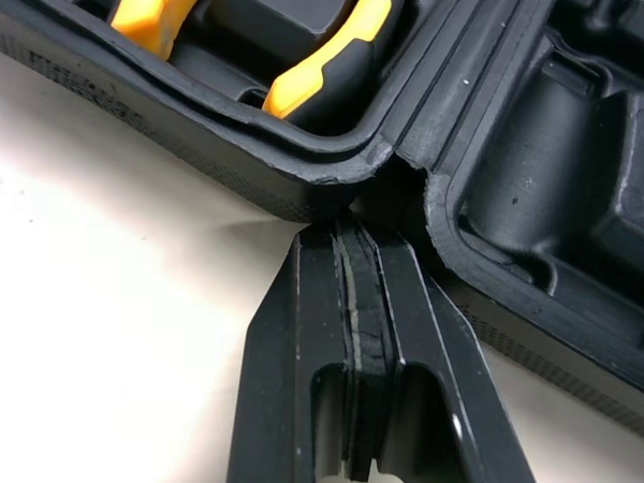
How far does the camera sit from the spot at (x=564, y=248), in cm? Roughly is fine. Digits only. 9
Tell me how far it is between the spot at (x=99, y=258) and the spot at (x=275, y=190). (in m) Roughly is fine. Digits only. 0.04
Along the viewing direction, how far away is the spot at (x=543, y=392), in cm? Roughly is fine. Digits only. 10
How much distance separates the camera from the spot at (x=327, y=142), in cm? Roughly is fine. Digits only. 7
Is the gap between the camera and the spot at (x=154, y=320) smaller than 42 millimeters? No.
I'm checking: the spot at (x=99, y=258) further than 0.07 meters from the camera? Yes.
